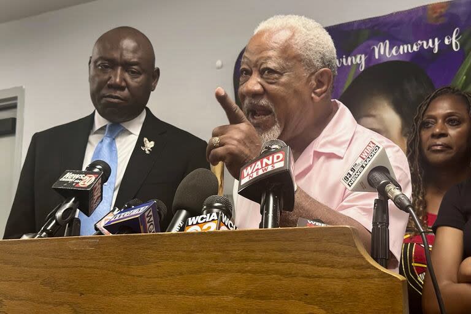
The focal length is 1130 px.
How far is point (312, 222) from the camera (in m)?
1.56
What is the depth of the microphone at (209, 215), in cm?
155.5
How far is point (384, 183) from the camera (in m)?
1.57
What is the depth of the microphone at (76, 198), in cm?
164.4
